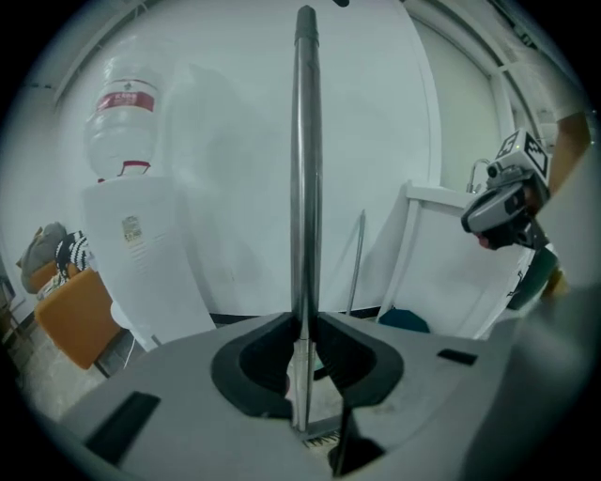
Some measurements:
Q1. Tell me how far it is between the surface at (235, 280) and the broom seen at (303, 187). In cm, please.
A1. Somewhere around 69.4 cm.

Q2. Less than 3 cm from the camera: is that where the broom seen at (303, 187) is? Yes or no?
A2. No

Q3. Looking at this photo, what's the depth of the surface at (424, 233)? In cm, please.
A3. 49.5 cm, roughly.

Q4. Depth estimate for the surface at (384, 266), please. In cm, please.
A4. Maybe 67.9 cm.

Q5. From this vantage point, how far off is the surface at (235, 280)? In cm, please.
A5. Roughly 64.4 cm.

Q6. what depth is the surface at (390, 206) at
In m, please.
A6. I'd say 0.567 m.

